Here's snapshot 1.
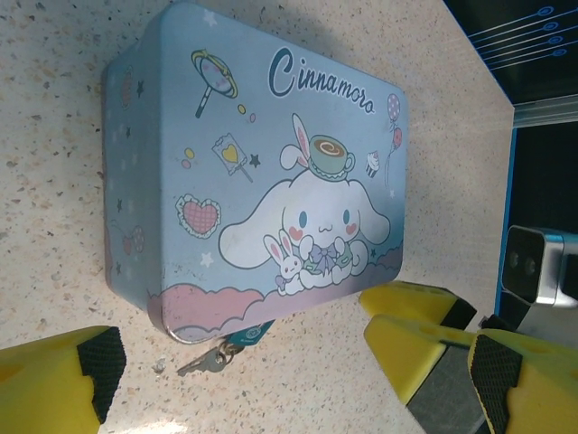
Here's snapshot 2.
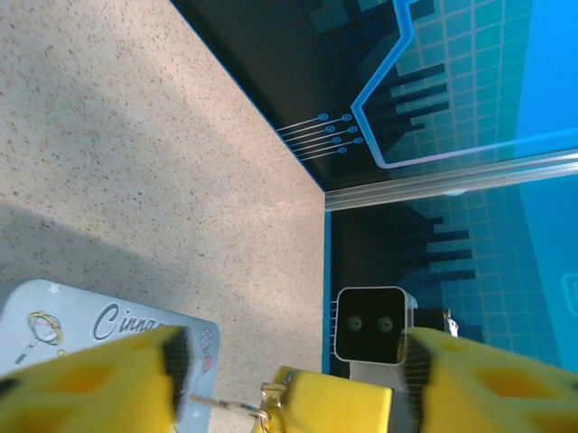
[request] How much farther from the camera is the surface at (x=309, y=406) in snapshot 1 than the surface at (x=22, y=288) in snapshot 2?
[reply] 12.2cm
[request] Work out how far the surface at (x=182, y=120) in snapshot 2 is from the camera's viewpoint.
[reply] 42.1cm
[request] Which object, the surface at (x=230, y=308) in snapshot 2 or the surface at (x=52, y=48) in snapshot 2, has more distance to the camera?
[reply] The surface at (x=230, y=308) in snapshot 2
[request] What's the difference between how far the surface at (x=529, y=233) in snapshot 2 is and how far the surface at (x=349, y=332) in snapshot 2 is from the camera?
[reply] 48.0cm
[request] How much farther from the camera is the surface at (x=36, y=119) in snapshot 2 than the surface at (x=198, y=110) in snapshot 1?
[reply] 13.6cm
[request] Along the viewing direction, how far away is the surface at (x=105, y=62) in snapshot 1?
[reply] 17.6cm
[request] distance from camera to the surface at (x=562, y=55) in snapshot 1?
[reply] 55.1cm
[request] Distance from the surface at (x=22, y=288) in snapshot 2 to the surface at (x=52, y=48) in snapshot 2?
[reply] 21.4cm
